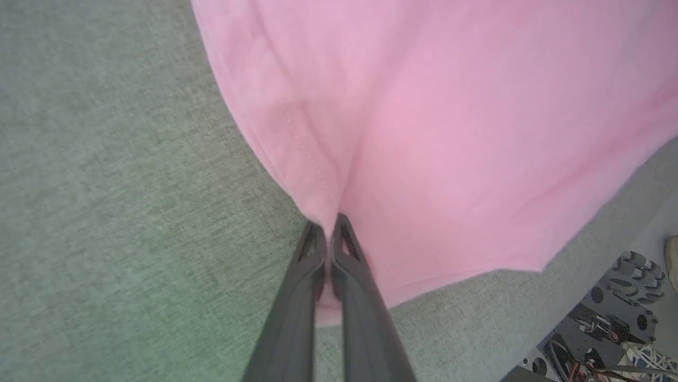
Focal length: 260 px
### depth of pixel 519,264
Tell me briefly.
Maybe 13.9 cm.

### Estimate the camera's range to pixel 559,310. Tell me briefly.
14.7 cm from the camera.

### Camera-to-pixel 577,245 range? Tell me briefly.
About 15.4 cm from the camera.

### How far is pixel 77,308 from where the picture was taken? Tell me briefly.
Pixel 77,308 sits about 9.3 cm away.

